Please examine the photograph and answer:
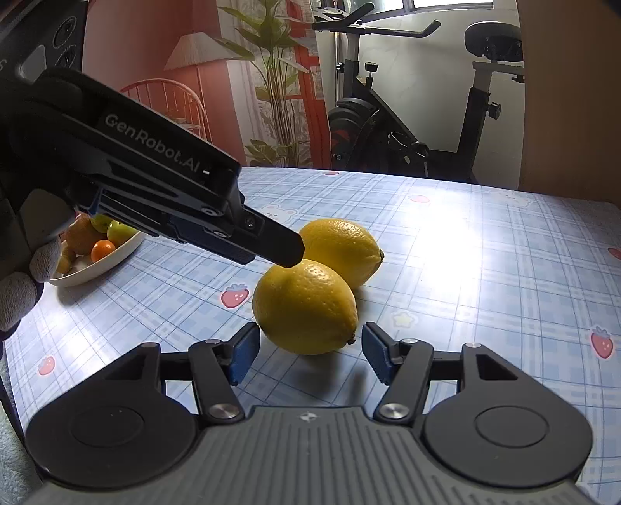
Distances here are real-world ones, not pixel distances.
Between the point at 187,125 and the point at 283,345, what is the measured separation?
0.926 metres

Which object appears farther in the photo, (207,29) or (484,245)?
(207,29)

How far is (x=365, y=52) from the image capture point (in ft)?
3.881

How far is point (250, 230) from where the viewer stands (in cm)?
12.9

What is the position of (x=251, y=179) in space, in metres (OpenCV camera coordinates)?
(-0.106, -0.143, 0.530)

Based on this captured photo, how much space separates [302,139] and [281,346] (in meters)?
1.083

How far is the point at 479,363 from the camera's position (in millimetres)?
77

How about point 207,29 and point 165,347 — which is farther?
point 207,29

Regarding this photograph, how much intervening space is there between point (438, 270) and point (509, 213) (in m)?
0.169

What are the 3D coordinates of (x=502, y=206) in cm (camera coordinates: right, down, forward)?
(25.7, -6.5, 32.1)

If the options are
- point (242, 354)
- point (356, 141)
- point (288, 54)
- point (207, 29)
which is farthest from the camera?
point (356, 141)

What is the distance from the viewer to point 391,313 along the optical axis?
0.678ft

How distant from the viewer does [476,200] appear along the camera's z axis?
343mm

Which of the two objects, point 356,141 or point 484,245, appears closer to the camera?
point 484,245

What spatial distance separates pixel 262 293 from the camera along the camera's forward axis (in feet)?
0.459

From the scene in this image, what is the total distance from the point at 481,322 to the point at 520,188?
426mm

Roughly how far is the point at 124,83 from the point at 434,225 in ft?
3.074

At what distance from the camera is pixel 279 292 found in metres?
0.135

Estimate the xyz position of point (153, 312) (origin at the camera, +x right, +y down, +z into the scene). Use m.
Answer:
(-0.143, 0.053, 0.241)

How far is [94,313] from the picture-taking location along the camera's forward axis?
0.248 metres

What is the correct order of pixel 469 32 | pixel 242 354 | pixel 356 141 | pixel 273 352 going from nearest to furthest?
pixel 242 354 < pixel 273 352 < pixel 469 32 < pixel 356 141

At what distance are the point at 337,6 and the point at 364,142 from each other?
956mm

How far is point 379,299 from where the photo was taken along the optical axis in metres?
0.221
